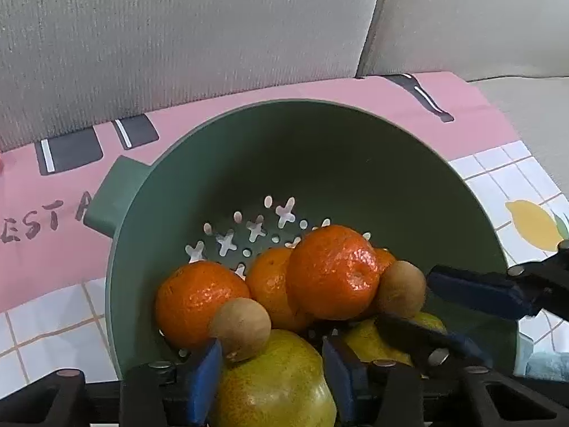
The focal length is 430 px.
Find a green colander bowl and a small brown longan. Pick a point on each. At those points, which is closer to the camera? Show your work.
Green colander bowl: pixel (370, 162), depth ≈ 22.8 cm
Small brown longan: pixel (241, 327), depth ≈ 16.4 cm
Depths: 16.4 < 22.8
Closer to the camera: small brown longan
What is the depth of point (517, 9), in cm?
40.9
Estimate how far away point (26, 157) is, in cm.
24.2
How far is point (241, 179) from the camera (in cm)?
22.5
